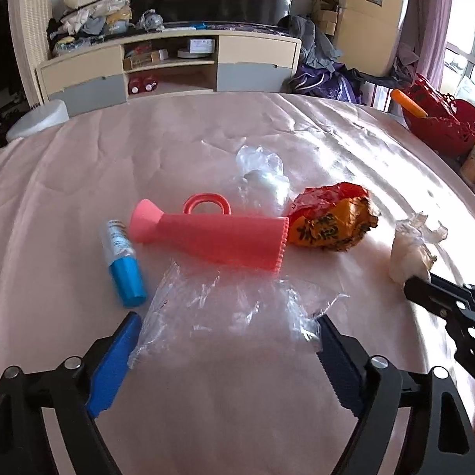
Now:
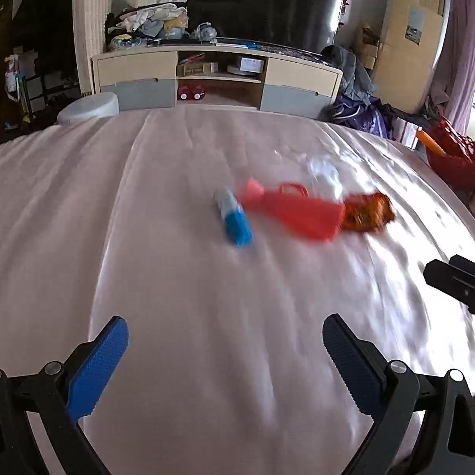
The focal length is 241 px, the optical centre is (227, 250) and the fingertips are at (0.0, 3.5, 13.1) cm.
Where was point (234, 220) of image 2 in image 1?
[116, 273]
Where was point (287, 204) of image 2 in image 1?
[197, 231]
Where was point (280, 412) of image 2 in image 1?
out of view
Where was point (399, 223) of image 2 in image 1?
[382, 218]
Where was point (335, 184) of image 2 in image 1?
[277, 181]
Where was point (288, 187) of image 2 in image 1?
[200, 202]
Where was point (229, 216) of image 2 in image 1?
[110, 267]
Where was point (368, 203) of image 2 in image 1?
[331, 204]
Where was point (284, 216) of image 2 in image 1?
[196, 251]
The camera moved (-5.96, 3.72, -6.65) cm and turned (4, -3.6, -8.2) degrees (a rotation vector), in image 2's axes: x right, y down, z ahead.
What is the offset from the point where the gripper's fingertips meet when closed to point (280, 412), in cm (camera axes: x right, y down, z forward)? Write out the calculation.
Match in image 1: out of view, so can't triangulate
Estimated depth ≈ 11.6 cm
Right of the camera ≈ 3.1 cm
Down from the camera ≈ 9.6 cm
From the fingertips = (right, down, depth) - fingertips = (3.1, 9.6, 11.6) - (0.0, 3.5, 13.1) = (3.1, 6.1, -1.5) cm
Between the fingers? no
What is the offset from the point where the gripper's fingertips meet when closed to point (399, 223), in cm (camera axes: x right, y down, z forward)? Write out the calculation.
Match in image 1: (382, 218)
Lens distortion: too large to triangulate
Estimated depth ≈ 23.9 cm
Right of the camera ≈ 21.1 cm
Down from the camera ≈ -3.3 cm
From the fingertips = (right, down, depth) - fingertips = (21.1, -3.3, 23.9) - (0.0, 3.5, 13.1) = (21.1, -6.8, 10.8) cm
Between the fingers? no
